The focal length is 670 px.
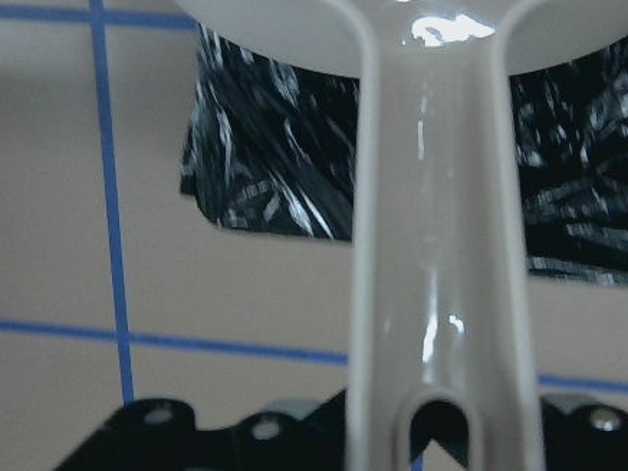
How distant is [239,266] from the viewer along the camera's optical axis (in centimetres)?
50.4

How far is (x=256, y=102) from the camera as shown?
0.368 metres

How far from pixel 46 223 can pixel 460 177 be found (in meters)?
0.439

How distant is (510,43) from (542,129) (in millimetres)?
214

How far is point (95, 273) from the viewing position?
1.734 feet

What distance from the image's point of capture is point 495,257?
0.426 feet

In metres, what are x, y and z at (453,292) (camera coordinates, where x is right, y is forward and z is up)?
(0.029, 0.140, -0.012)

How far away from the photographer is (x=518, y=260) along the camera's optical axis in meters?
0.124

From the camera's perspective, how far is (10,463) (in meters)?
0.613

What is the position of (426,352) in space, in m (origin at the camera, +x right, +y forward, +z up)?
(0.023, 0.136, -0.024)

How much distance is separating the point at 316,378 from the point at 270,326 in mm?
55

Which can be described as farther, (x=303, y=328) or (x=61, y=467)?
(x=303, y=328)

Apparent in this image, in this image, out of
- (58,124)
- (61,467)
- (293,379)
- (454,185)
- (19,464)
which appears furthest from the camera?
(19,464)

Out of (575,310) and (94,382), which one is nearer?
(575,310)

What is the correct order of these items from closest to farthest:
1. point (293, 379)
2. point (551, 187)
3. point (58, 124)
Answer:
point (551, 187)
point (58, 124)
point (293, 379)

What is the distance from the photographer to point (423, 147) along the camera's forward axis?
15.0cm

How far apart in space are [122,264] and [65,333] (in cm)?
8.2

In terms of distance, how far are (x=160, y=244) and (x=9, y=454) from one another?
0.826ft

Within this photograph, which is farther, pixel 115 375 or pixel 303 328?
pixel 115 375

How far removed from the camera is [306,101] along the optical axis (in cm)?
36.0

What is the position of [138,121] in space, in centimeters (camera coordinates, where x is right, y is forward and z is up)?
(-12.0, 47.5, 7.9)

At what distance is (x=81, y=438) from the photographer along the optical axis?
590 mm
